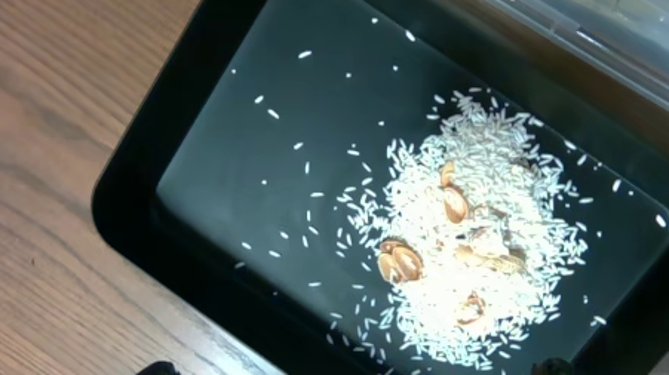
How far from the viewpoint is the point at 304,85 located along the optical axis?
26.9 centimetres

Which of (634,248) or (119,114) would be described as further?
(119,114)

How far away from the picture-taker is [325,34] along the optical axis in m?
0.266

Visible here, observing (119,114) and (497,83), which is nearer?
(497,83)

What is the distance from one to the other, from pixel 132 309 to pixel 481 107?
0.238 m

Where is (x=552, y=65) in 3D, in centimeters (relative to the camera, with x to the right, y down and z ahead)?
(11.3, -6.3, 24.8)

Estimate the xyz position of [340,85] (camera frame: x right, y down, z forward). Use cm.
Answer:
(0.4, -5.5, 26.6)

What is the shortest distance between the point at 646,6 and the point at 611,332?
0.531 feet

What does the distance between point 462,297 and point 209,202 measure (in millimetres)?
152

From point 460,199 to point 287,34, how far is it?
130mm

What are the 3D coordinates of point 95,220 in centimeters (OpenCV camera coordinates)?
(-12.1, 1.7, 24.8)

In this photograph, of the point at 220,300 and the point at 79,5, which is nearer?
the point at 220,300

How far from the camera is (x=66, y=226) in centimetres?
30.2

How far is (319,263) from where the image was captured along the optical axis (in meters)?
0.273

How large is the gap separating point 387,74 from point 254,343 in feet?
0.517

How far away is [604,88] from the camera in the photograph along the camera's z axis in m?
0.245

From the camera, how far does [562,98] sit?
22.8 cm

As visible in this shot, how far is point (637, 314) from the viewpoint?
0.240m

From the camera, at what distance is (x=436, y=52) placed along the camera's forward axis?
0.256m

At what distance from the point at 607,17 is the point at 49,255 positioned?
34.0 cm

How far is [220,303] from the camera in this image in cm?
26.1
